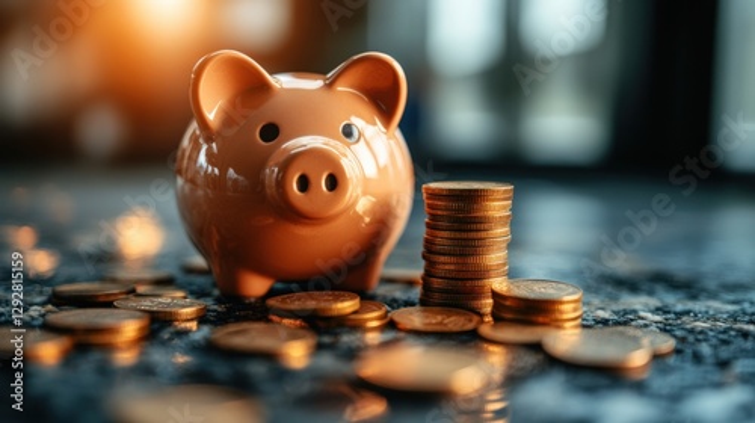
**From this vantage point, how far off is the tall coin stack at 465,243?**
About 11 inches from the camera.

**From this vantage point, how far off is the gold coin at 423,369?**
About 9 inches from the camera.

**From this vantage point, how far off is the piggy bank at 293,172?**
About 11 inches from the camera.

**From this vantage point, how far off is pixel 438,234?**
About 11 inches from the camera.

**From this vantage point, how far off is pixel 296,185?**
About 11 inches from the camera.

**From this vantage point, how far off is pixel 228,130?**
About 11 inches from the camera.

